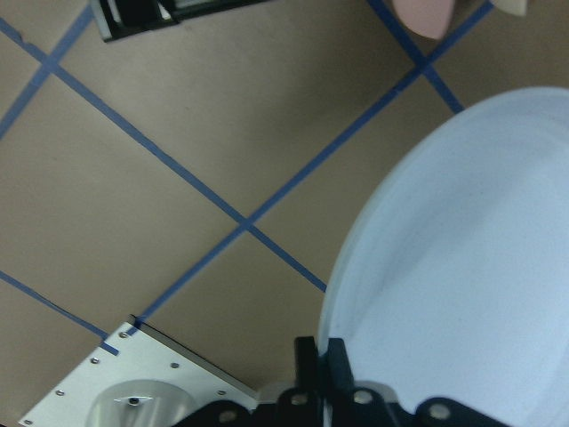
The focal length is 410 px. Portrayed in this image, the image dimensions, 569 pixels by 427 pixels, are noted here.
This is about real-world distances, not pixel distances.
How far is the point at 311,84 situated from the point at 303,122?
35mm

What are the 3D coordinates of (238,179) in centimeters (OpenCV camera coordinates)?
(-4.9, -3.6, 41.7)

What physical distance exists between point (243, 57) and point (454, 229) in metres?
0.25

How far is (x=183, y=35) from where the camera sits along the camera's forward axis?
1.138ft

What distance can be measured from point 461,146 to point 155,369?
0.47 meters

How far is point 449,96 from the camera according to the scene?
0.39 meters

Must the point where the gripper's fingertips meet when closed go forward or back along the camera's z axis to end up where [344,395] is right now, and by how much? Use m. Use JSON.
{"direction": "back", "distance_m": 0.045}

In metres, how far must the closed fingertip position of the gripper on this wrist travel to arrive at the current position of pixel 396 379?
0.05

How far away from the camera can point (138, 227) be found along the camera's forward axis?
0.44 metres

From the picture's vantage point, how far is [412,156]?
0.15 meters

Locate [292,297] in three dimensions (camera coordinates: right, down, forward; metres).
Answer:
(0.007, 0.100, 0.500)

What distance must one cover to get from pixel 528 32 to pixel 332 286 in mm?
338

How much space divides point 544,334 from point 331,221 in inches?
10.20

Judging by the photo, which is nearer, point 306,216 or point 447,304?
point 447,304

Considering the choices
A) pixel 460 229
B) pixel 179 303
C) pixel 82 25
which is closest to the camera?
pixel 460 229

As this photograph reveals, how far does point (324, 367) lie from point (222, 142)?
293 millimetres

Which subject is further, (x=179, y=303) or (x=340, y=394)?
(x=179, y=303)

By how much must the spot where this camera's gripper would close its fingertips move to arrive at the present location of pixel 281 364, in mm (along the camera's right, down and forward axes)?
(-20, 143, 394)

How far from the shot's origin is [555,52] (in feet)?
1.22

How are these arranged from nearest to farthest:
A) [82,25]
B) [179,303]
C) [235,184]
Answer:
1. [82,25]
2. [235,184]
3. [179,303]

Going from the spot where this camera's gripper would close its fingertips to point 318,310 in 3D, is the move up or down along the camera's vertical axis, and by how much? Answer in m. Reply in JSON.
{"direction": "down", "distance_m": 0.062}

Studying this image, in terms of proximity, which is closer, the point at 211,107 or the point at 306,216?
the point at 211,107

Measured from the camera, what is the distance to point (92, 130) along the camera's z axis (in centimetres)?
38.3

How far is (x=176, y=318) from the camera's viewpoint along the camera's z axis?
50.1cm

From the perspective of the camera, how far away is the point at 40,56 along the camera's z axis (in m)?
0.35

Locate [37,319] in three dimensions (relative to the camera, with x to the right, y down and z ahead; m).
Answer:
(-0.295, 0.124, 0.488)

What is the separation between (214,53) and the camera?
35.5 centimetres
